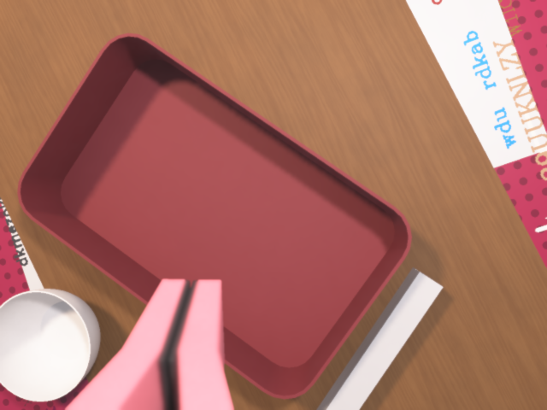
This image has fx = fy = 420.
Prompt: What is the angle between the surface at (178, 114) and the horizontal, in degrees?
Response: 0

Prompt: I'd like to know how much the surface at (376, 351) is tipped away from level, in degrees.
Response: 0

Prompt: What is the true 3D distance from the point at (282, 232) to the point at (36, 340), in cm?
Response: 26

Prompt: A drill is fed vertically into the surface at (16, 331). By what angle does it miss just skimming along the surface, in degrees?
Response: 27

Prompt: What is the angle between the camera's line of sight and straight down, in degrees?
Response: 6

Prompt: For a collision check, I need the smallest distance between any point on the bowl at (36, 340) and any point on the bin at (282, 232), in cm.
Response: 4

